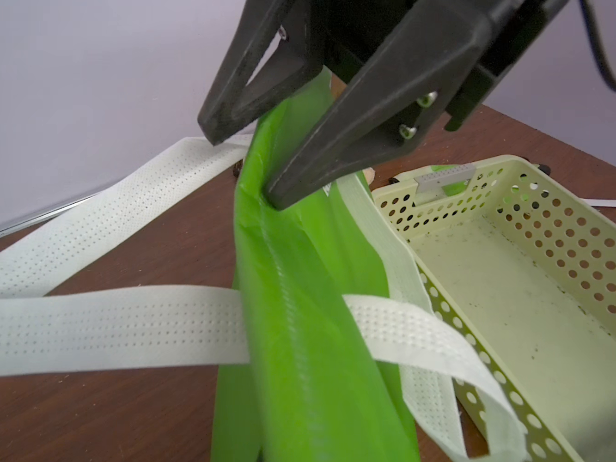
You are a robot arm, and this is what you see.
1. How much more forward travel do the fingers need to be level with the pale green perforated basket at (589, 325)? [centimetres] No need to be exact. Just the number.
19
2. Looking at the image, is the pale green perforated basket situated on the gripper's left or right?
right
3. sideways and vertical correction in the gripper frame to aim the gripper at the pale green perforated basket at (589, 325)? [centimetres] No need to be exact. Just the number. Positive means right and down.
(32, 13)
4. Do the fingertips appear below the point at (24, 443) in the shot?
no
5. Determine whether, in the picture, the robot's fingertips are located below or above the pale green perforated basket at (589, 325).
below
